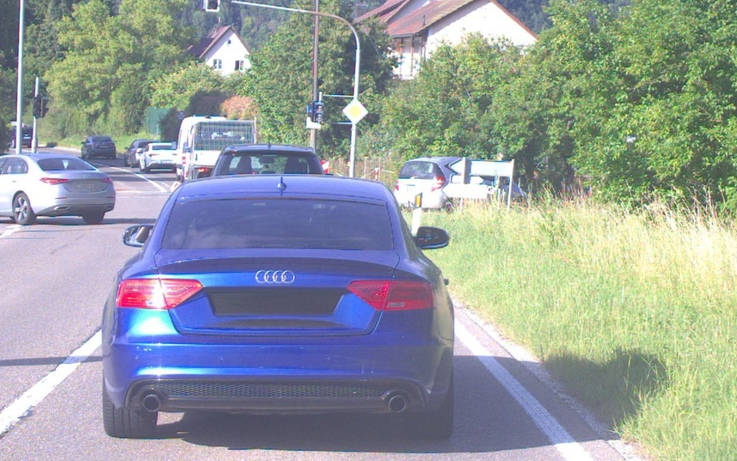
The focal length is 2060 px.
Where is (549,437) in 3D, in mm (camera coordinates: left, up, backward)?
(-967, -1104, -11071)

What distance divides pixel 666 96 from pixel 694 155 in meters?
2.17

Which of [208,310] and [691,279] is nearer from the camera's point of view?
[208,310]

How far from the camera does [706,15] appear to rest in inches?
1179

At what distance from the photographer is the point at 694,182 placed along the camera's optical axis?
29391 millimetres

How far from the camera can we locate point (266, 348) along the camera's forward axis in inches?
382

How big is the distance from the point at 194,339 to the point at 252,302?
1.06ft

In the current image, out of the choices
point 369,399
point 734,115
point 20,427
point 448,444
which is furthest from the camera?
point 734,115

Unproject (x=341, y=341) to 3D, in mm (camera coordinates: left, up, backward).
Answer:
(126, -519, -9690)

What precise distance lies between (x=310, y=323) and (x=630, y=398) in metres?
3.26

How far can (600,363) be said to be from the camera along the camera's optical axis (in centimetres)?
1429

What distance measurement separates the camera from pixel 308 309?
9.79m

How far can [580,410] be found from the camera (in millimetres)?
12313

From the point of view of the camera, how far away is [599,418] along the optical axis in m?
12.1

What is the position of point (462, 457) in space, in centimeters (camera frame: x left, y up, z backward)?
(-47, -114, -1047)

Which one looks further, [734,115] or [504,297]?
[734,115]

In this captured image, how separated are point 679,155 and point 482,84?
40.0 metres

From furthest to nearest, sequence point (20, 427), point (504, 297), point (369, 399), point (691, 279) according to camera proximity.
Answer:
point (691, 279)
point (504, 297)
point (20, 427)
point (369, 399)

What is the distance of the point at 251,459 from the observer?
1010 centimetres

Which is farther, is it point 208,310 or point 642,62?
point 642,62

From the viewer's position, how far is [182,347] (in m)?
9.75

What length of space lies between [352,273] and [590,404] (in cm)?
343

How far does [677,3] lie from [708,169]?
128 inches
